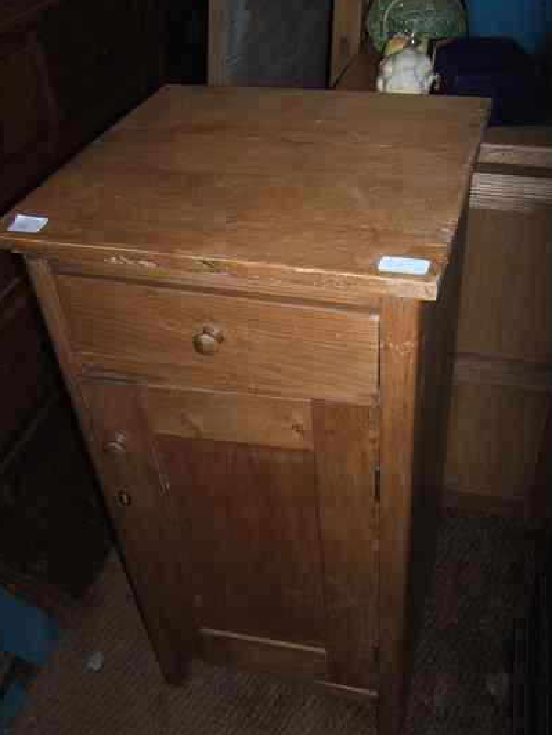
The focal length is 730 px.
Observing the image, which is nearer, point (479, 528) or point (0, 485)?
point (0, 485)

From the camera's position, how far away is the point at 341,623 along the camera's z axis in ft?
3.30

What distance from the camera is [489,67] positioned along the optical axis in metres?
1.06

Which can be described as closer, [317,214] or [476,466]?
[317,214]

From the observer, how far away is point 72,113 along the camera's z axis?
1.21 meters

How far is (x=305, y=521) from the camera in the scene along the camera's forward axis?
91 centimetres

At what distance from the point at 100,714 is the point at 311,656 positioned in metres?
0.42

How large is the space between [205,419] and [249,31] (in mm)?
793

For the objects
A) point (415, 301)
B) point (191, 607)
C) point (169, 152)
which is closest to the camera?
point (415, 301)

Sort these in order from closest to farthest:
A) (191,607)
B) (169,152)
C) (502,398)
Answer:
(169,152)
(191,607)
(502,398)

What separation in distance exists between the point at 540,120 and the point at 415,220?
0.53m

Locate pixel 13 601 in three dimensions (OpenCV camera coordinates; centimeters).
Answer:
(-45, 40, 125)

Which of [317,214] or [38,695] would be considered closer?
[317,214]

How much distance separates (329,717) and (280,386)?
715mm

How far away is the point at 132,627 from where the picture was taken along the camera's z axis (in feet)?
4.44

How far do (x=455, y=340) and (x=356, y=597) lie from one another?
475 mm

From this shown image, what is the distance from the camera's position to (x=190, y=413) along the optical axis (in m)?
0.83

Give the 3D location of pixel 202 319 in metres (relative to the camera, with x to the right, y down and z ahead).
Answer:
(-0.07, -0.05, 0.74)

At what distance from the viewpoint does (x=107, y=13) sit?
4.12 ft

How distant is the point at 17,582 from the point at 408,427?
83 cm

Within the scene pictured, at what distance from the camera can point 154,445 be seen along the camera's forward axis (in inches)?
35.0

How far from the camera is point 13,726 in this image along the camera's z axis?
123 centimetres

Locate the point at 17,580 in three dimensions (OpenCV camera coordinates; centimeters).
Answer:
(-45, 37, 126)
